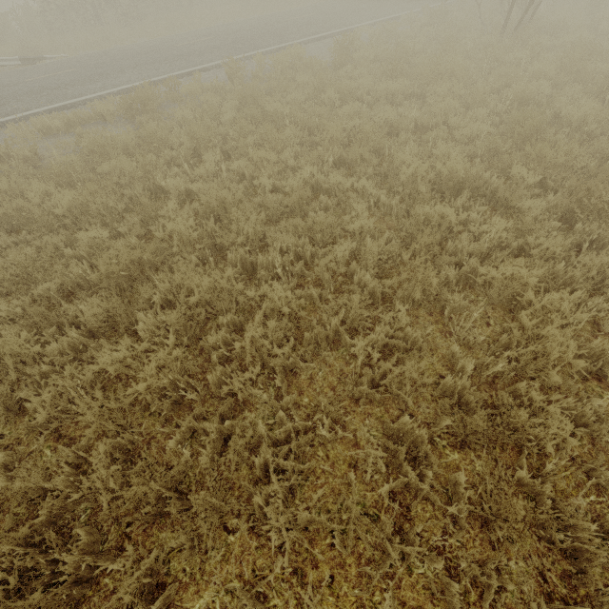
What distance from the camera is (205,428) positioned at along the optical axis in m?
2.86

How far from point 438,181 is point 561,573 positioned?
5064 millimetres

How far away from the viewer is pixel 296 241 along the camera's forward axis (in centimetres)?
438

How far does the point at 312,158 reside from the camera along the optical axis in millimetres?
5727

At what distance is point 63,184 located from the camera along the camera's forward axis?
573cm

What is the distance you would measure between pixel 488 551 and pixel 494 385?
4.73 feet

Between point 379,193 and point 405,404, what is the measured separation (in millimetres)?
3600

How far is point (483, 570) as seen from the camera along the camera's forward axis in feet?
7.12

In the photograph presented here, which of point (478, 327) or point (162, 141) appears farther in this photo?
point (162, 141)

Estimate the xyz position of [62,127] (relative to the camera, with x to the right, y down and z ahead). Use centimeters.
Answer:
(-633, -461, 795)

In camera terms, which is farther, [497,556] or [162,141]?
[162,141]

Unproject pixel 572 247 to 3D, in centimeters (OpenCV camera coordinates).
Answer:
(370, -78, 421)

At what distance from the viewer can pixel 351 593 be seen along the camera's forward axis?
2.12 meters

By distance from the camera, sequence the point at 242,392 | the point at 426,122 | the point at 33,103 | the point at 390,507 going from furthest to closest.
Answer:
the point at 33,103 > the point at 426,122 > the point at 242,392 > the point at 390,507

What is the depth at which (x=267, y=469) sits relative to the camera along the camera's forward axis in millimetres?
2816

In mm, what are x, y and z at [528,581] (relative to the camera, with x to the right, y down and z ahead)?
(1603, 1984, 2178)

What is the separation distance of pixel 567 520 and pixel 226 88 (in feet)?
36.9

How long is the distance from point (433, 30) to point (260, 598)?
16.0m

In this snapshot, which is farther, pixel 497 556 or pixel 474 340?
pixel 474 340

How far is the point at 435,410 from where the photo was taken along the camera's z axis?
304 centimetres

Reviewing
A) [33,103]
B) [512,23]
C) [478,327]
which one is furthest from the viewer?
[512,23]

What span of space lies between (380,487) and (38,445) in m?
3.35

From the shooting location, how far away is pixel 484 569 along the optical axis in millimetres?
2225
